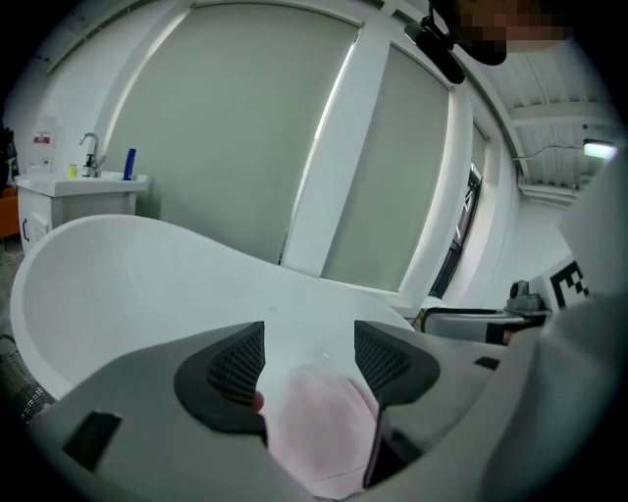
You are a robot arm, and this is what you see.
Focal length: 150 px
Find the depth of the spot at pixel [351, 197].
around 85.1 cm
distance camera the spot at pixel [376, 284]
around 108.7 cm
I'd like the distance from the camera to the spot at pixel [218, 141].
around 61.1 cm
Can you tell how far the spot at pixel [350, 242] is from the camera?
around 93.8 cm
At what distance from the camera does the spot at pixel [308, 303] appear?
around 75.0 cm
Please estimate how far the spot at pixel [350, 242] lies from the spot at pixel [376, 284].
around 42.8 cm
